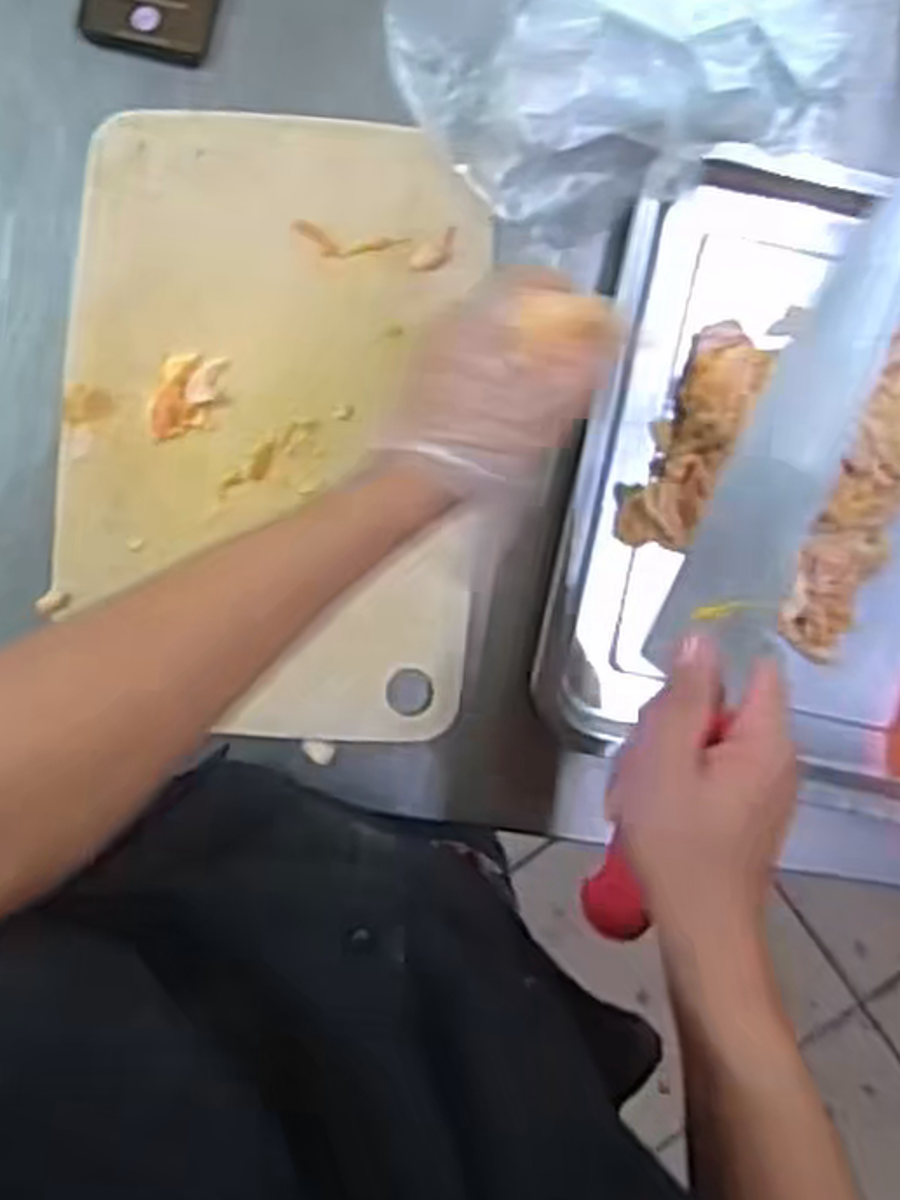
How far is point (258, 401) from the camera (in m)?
0.647
